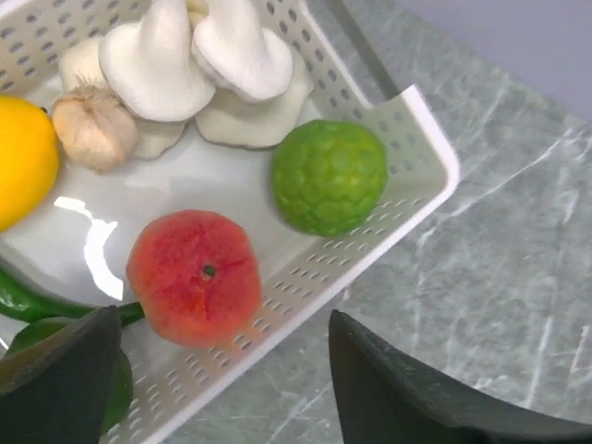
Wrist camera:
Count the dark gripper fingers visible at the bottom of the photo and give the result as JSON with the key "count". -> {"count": 2}
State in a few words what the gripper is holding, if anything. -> Not holding anything
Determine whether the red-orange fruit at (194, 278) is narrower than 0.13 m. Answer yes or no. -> yes
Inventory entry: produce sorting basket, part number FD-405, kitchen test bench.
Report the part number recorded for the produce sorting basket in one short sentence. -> The part number is FD-405.
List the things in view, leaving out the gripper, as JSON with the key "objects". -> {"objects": ["white perforated basket", "round red fruit or vegetable", "bumpy round green fruit or vegetable", "yellow fruit or vegetable", "garlic bulb", "pale mushroom-like pieces", "long green pepper", "dark green rounded item", "gray marbled surface"]}
